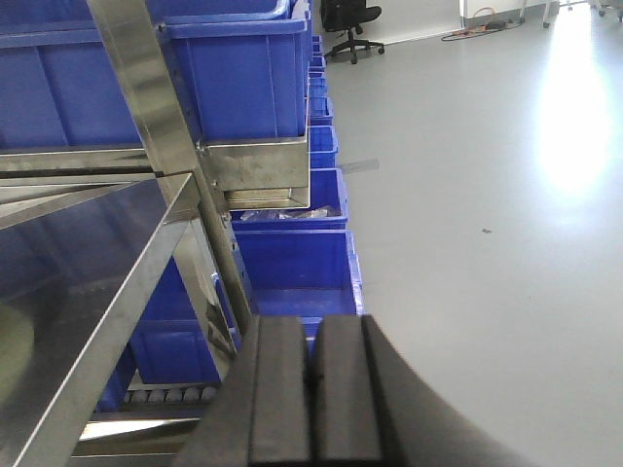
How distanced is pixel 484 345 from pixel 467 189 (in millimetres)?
900

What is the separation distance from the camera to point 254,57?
0.628 meters

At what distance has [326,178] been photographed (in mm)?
1599

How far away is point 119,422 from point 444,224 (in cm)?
127.9

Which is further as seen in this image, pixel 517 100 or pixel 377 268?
pixel 517 100

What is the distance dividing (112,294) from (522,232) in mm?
1580

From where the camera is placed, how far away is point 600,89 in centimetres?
277.7

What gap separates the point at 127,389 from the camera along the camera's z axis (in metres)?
1.107

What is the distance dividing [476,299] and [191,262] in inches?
40.98

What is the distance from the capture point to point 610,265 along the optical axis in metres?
1.470

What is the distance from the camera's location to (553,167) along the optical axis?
206.7 cm

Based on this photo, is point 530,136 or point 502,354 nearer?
point 502,354

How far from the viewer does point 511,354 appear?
1231mm

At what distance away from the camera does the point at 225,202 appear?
0.696 meters

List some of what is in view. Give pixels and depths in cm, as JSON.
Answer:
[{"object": "grey floor", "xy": [487, 243], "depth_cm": 166.0}]

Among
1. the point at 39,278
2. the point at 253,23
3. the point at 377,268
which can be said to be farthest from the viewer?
the point at 377,268

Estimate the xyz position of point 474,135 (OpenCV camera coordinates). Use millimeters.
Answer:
(854, -439, 2510)

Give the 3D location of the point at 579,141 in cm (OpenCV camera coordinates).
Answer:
(124.2, -36.3, 223.5)
